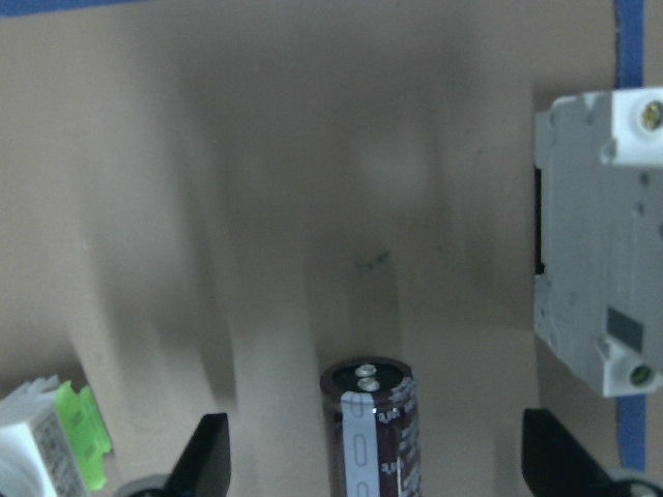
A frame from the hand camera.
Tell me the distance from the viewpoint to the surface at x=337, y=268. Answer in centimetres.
Somewhere near 15.6 cm.
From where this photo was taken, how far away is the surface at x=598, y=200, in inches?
It's 4.6 in away.
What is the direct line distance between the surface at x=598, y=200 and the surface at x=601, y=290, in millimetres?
Looks like 22 mm.
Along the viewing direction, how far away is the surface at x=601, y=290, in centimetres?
It's about 11.9 cm away.
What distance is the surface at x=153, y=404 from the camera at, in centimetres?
Its depth is about 16.3 cm.
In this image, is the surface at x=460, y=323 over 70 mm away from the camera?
yes
